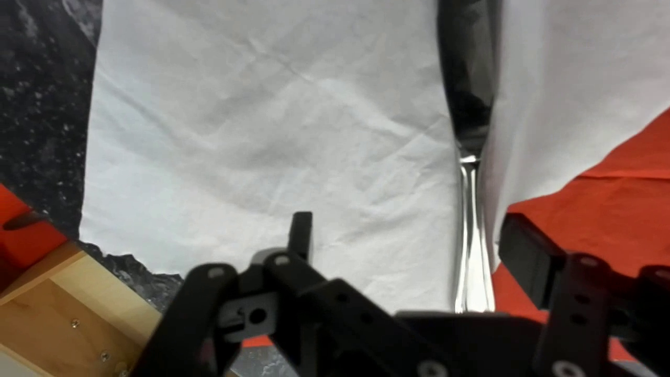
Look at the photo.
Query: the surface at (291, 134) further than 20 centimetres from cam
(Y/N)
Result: N.
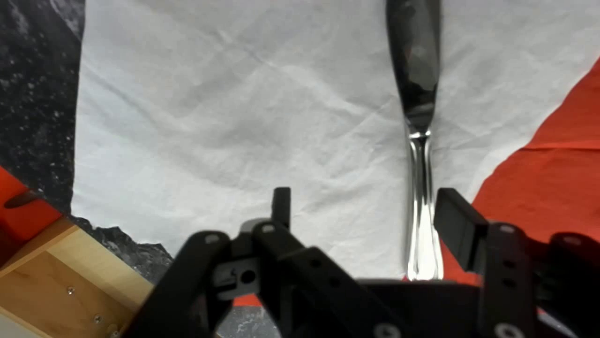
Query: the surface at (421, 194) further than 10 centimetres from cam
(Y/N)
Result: Y.
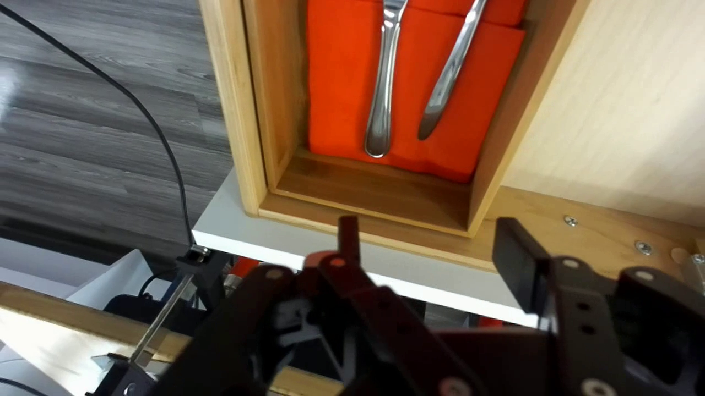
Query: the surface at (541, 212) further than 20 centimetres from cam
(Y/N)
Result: Y.
